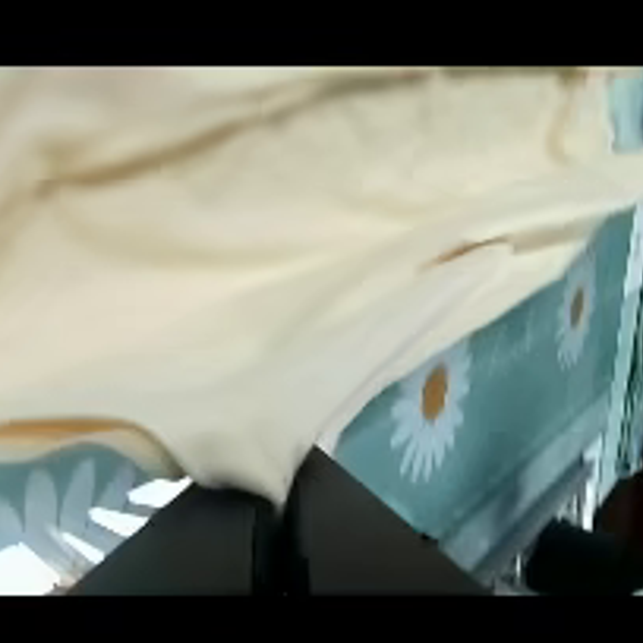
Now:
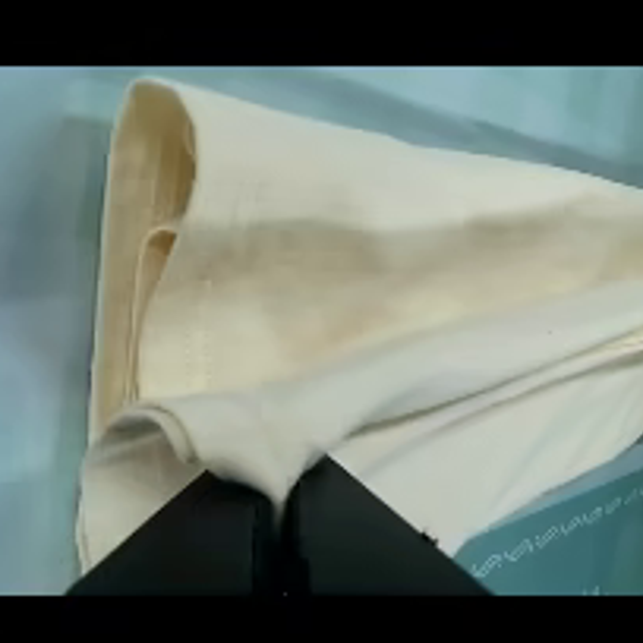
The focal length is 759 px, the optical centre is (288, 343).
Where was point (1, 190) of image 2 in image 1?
out of view
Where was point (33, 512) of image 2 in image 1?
out of view
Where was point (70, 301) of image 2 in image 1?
out of view
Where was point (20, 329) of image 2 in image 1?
out of view
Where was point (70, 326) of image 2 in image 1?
out of view
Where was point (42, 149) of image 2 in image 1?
out of view
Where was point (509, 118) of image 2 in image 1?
out of view
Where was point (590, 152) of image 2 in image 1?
out of view
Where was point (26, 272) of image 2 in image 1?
out of view
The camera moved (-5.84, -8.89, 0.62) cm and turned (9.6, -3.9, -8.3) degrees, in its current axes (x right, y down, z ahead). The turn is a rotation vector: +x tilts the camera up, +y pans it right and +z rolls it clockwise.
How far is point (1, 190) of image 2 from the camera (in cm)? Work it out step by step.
In image 1: out of view, so can't triangulate
Estimated depth ≈ 15.7 cm
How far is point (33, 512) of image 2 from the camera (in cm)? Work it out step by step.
In image 1: out of view, so can't triangulate
Estimated depth ≈ 17.5 cm
